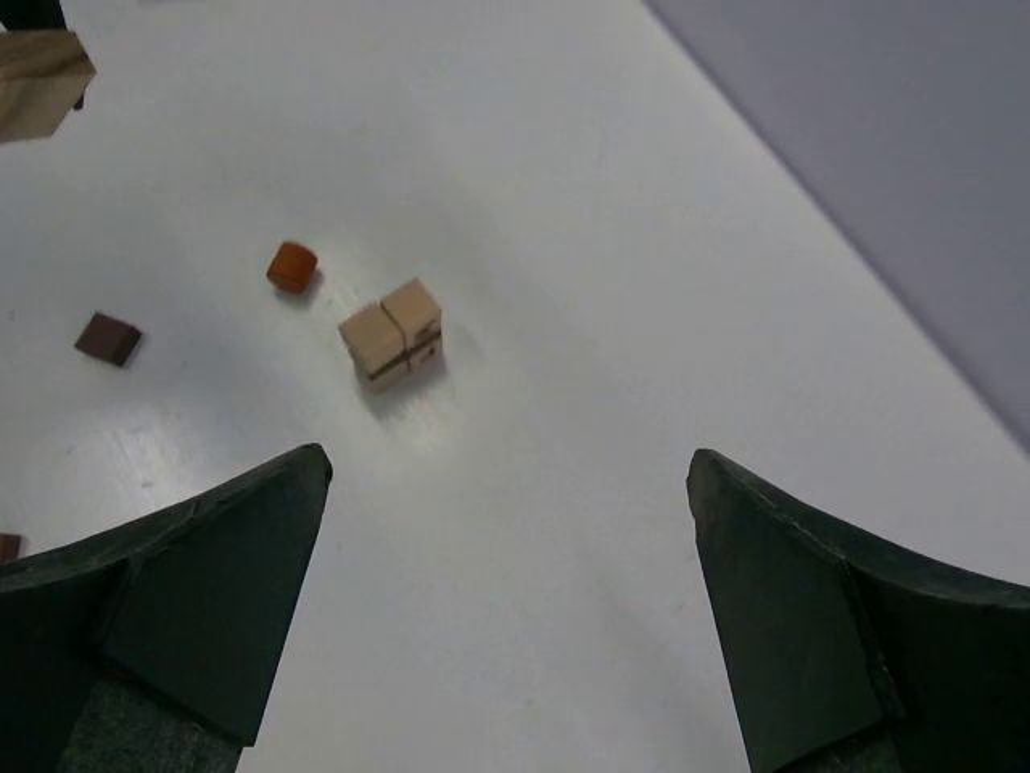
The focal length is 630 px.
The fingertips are 312 mm off the work surface.
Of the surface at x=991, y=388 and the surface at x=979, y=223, the surface at x=991, y=388 is lower.
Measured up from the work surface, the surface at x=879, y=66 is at 128 mm.
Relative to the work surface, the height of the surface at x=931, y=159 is 110 mm.
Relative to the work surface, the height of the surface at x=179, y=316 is 0 mm.
